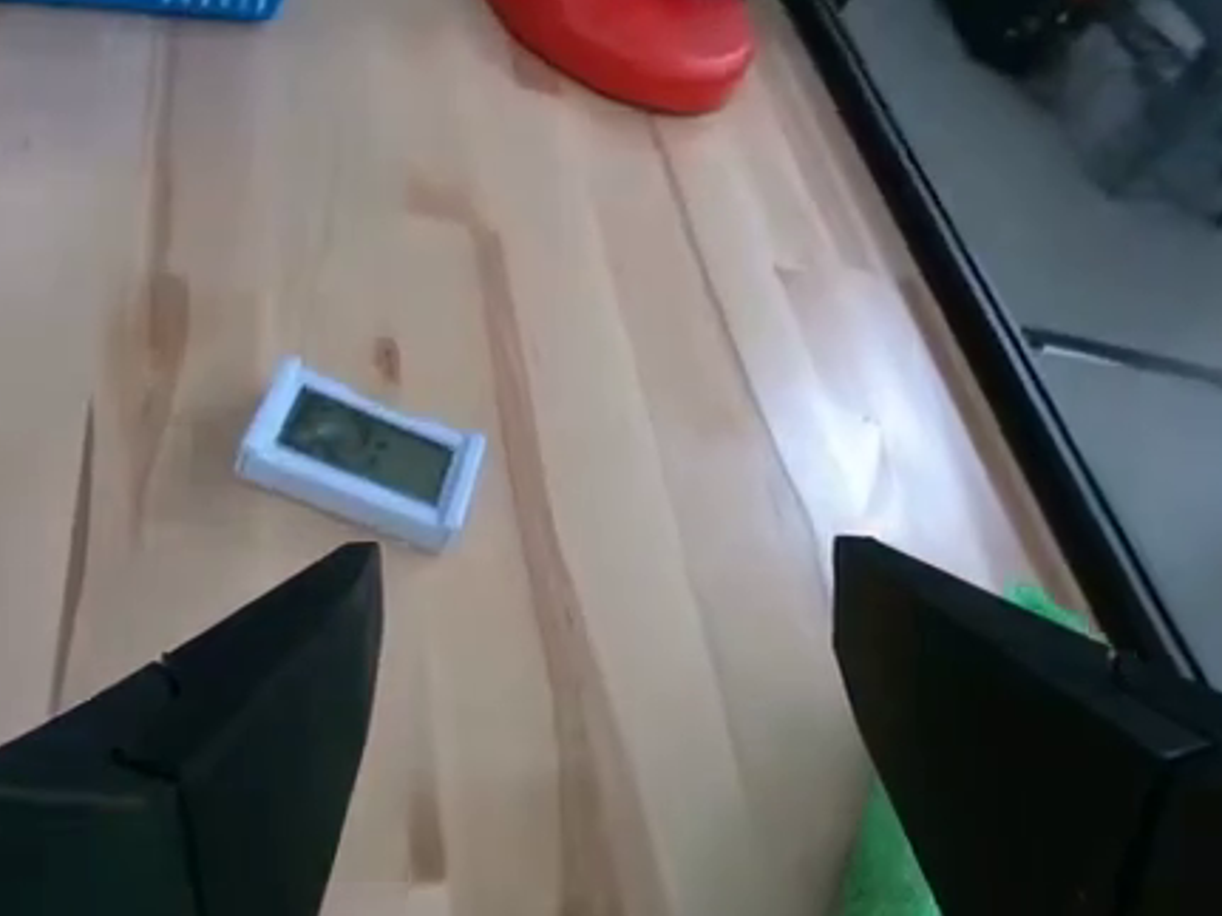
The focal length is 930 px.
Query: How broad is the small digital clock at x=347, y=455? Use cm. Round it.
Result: Approx. 3 cm.
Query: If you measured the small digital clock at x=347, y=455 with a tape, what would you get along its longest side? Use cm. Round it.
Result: Approx. 6 cm.
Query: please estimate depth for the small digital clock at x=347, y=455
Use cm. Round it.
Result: Approx. 25 cm.
